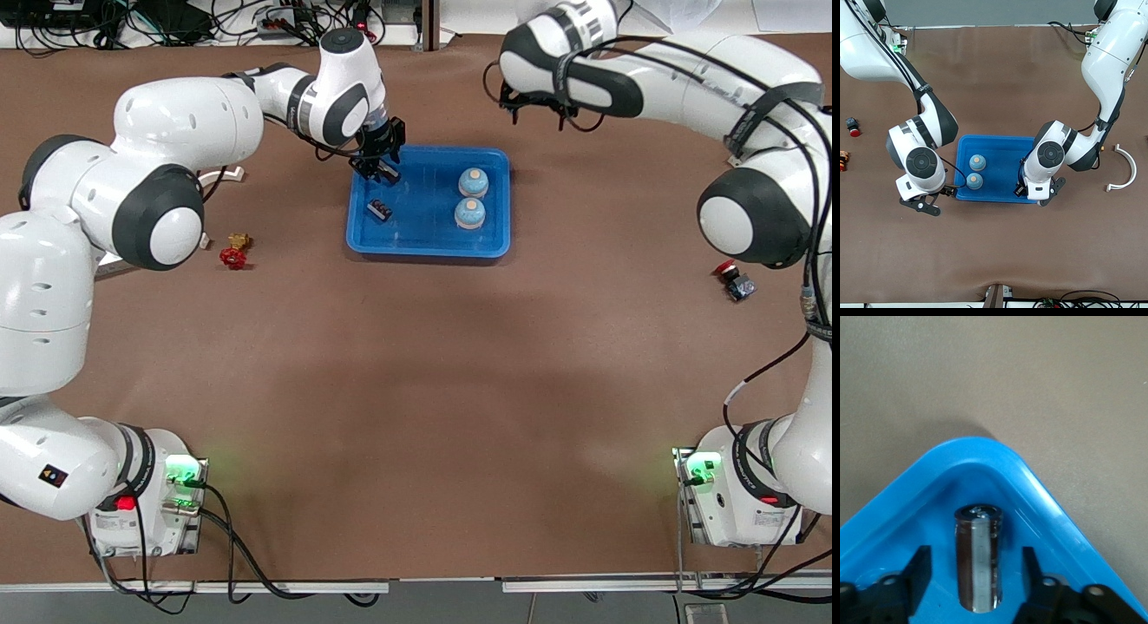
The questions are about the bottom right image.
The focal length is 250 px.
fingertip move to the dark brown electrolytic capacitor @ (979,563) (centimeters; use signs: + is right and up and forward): +0.4, +1.3, -2.4
